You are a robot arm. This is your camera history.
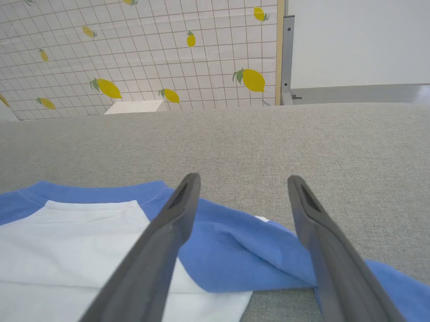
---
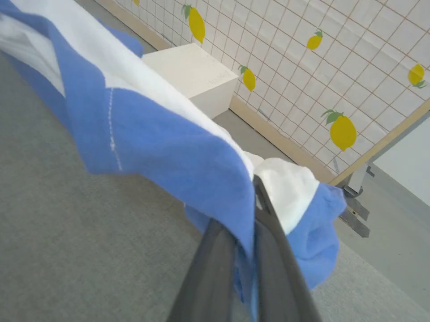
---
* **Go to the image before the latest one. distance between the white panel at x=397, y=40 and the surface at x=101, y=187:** 1.09m
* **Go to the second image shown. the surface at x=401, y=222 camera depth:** 0.69m
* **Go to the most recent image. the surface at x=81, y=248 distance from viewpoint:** 0.15m
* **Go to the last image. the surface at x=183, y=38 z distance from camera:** 0.81m
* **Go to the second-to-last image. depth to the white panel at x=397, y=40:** 0.76m
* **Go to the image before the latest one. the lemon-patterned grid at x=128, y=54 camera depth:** 0.81m
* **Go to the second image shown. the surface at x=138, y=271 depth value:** 0.15m
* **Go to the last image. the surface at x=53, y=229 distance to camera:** 0.16m
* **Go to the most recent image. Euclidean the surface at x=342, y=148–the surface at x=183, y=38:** 0.66m
